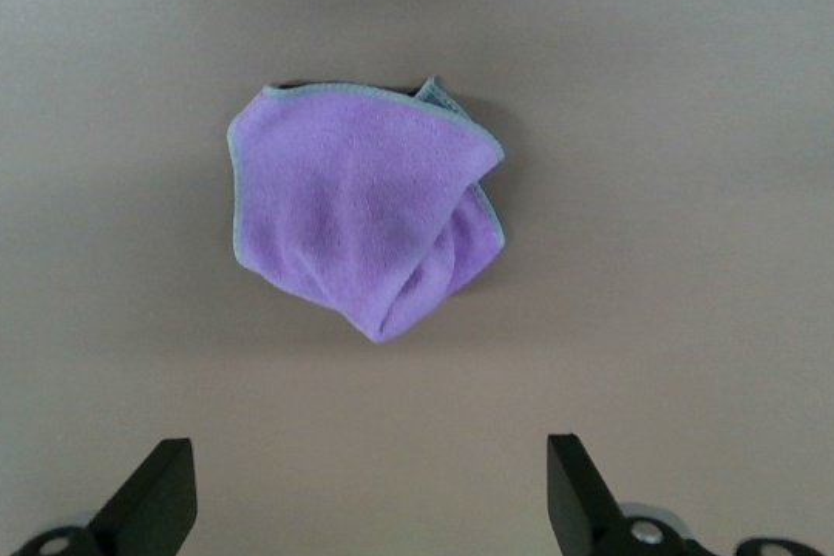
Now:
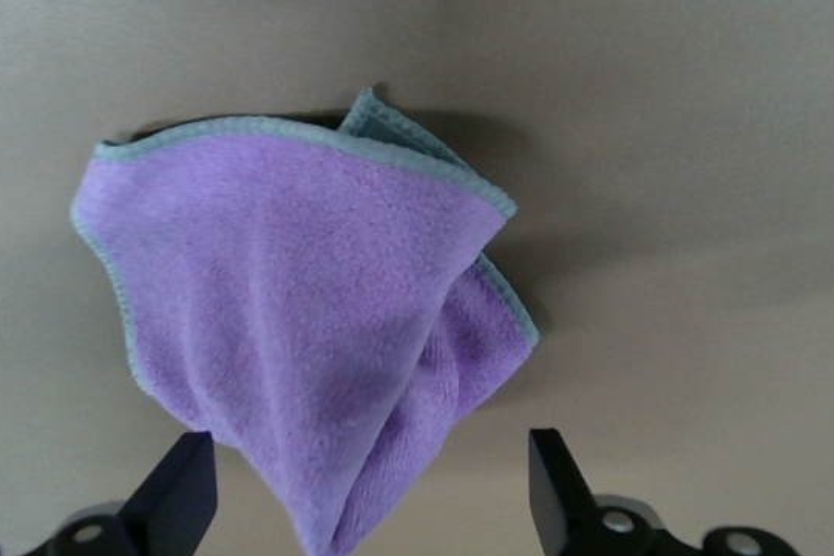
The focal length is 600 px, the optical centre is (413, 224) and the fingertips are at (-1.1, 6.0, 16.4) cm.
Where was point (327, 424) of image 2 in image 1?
[389, 255]
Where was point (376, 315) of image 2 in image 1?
[424, 198]
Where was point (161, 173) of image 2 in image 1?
[296, 111]
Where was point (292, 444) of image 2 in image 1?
[366, 265]
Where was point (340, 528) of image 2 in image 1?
[384, 323]
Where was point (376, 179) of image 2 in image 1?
[433, 125]
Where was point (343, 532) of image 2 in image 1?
[385, 325]
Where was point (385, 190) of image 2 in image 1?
[438, 131]
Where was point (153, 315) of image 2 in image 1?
[258, 206]
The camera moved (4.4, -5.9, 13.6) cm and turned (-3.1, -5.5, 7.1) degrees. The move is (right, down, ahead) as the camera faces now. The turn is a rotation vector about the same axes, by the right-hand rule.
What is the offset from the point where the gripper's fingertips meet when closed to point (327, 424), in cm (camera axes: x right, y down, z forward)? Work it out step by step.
Match in image 1: (389, 255)
Lens distortion: small
With the camera's turn undone = (389, 255) rotated by (3.1, 5.5, -7.1) degrees = (449, 222)
Disparity in y = 222 - 424 = -202 px
Pixels from centre = 222 - 224 = -2 px
Depth = (focal length * move down - pixels from centre * move ahead) / disparity = (600 * (-5.9) - (-2) * 13.6) / (-202) = (-3540 - (-27.2)) / (-202) = -3512.8 / (-202) = 17.4 cm
Right of the camera = (x - centre x) * depth / focal length = (327 - 413) * 17.4 / 600 = -2.5 cm
Down from the camera = (y - centre y) * depth / focal length = (424 - 224) * 17.4 / 600 = 5.8 cm
From the fingertips = (right, down, depth) - fingertips = (-2.5, 5.8, 17.4) - (-1.1, 6.0, 16.4) = (-1.4, -0.2, 1.0) cm
Between the fingers? maybe
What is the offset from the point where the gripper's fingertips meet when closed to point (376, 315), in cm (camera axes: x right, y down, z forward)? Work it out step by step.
Match in image 1: (424, 198)
Lens distortion: small
With the camera's turn undone = (424, 198) rotated by (3.1, 5.5, -7.1) degrees = (477, 160)
Disparity in y = 160 - 315 = -155 px
Pixels from centre = 160 - 224 = -64 px
Depth = (focal length * move down - pixels from centre * move ahead) / disparity = (600 * (-5.9) - (-64) * 13.6) / (-155) = (-3540 - (-870.4)) / (-155) = -2669.6 / (-155) = 17.2 cm
Right of the camera = (x - centre x) * depth / focal length = (376 - 413) * 17.2 / 600 = -1.1 cm
Down from the camera = (y - centre y) * depth / focal length = (315 - 224) * 17.2 / 600 = 2.6 cm
From the fingertips = (right, down, depth) - fingertips = (-1.1, 2.6, 17.2) - (-1.1, 6.0, 16.4) = (0.0, -3.4, 0.8) cm
Between the fingers? no
